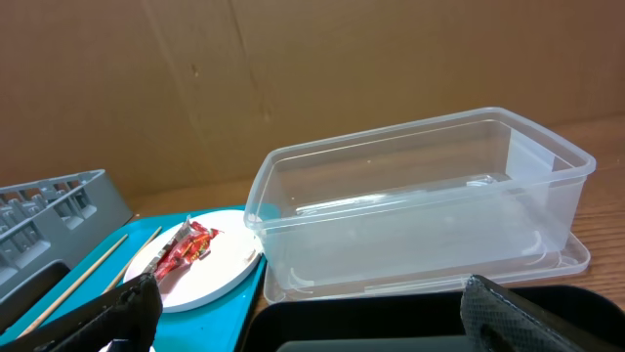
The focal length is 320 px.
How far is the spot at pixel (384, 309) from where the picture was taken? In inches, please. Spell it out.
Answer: ten inches
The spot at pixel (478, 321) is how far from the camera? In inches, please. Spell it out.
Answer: three inches
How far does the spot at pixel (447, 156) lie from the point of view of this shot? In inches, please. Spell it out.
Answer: seventeen inches
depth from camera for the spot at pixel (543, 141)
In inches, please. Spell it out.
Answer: twelve inches
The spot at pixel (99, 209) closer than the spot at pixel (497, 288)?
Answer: no
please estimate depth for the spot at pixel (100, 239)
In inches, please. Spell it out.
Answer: twenty-one inches
